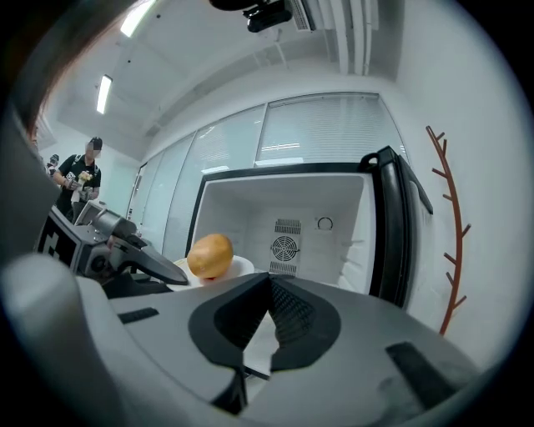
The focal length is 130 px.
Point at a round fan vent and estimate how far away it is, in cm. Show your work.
Pixel: (284, 247)
Endpoints: (277, 237), (291, 258)
Span in the image = √((291 − 277)² + (258 − 237)²) = 25 px
True span ≈ 8.1 cm
Depth = focal length × true span ÷ span in the image = 130 × 8.1 ÷ 25 = 42.1 cm
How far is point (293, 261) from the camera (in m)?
0.38
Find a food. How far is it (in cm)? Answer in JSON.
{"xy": [210, 255], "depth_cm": 15.8}
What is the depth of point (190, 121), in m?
1.69
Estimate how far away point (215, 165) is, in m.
1.10
